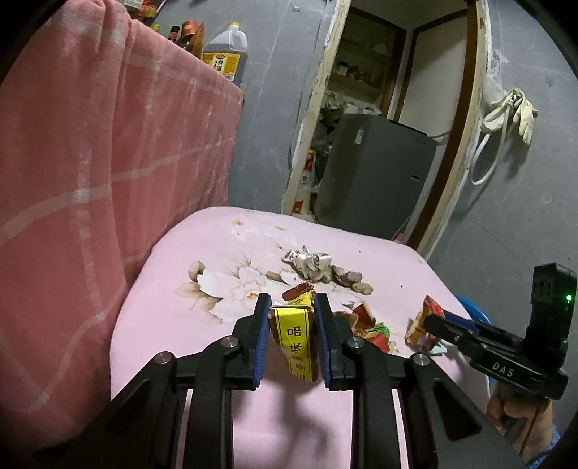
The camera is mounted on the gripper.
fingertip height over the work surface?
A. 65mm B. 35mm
A
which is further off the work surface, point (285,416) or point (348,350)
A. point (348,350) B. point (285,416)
A
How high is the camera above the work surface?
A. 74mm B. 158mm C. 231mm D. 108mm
B
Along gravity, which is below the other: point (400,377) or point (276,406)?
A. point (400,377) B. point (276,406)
B
